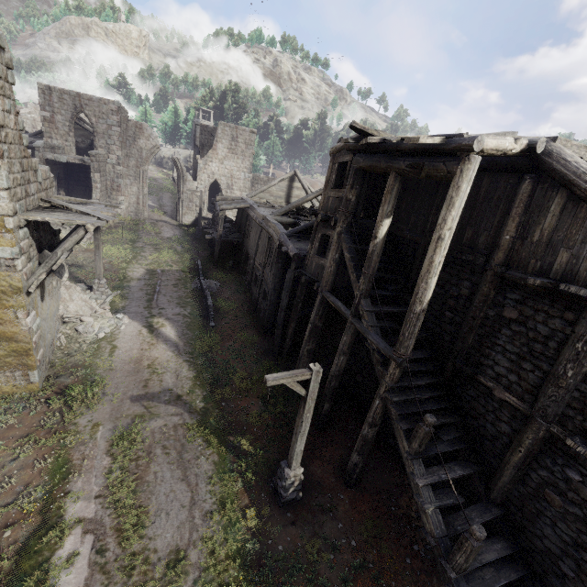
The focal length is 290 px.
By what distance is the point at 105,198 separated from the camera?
2805 cm

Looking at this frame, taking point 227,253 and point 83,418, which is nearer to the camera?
point 83,418

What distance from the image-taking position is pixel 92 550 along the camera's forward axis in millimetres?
7094

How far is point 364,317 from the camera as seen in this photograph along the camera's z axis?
9539 mm

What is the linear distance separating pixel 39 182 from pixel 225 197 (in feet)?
54.7

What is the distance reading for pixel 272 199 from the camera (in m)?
28.8

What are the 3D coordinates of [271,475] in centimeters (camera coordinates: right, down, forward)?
(-75, 604, 973)

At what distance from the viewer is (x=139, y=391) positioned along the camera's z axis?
1179 centimetres

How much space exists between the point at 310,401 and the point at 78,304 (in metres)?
13.6

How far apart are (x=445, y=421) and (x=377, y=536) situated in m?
3.93

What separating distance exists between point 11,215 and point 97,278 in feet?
28.3

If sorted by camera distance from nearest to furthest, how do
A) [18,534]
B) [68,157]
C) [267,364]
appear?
[18,534] → [267,364] → [68,157]

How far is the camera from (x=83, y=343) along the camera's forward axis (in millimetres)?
13805

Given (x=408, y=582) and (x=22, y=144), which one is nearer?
(x=408, y=582)

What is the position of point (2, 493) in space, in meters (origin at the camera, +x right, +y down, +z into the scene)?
(-7.97, 5.48, 8.03)

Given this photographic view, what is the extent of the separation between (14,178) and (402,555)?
1600 cm

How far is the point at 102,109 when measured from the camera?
26.7 metres

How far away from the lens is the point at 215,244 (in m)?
26.6

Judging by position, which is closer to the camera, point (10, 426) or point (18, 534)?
point (18, 534)

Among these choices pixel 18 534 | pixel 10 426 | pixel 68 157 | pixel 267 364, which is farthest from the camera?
pixel 68 157

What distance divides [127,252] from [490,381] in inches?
991

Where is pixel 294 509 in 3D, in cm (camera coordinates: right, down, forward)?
(4, 658, 895)

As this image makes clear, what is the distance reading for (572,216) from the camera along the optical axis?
6539 mm
